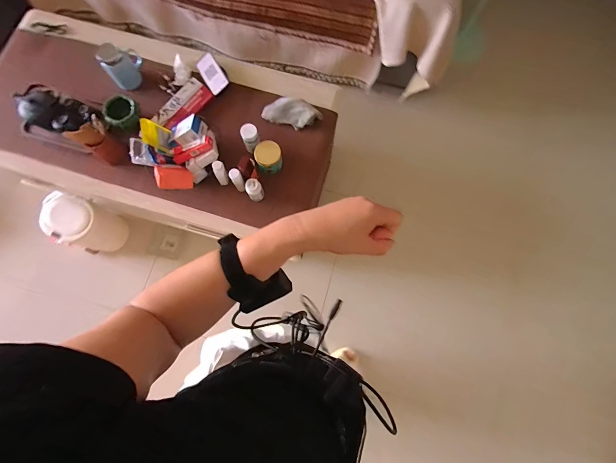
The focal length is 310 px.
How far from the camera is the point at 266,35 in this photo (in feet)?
4.454

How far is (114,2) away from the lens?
4.585 feet

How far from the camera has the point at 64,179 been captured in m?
1.084

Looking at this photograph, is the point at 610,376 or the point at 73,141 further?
the point at 610,376

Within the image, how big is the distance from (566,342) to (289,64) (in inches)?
77.52

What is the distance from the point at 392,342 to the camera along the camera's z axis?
1.389m

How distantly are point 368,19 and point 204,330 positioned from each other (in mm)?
1333

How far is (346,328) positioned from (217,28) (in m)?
1.488

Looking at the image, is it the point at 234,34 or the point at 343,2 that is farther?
the point at 234,34

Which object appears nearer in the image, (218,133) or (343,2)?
(218,133)

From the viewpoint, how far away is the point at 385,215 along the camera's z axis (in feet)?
1.108

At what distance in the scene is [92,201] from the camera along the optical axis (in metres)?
1.171

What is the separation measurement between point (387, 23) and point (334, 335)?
1294mm

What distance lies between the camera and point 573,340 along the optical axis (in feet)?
5.022

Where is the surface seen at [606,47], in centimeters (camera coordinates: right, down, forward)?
(177.1, -109.1, 181.2)

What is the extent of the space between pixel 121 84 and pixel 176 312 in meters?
1.053

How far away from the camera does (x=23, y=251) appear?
1.432 meters

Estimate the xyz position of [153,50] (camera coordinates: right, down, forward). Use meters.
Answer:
(-0.697, -0.818, 1.378)

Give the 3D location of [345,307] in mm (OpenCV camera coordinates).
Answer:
(168, 340, 1375)

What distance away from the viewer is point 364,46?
1.282 m

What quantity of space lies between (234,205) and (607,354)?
173.8 centimetres

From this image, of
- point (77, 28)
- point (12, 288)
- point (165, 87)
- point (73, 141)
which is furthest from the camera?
point (12, 288)

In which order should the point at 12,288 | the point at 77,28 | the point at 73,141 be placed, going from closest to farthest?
the point at 73,141, the point at 77,28, the point at 12,288
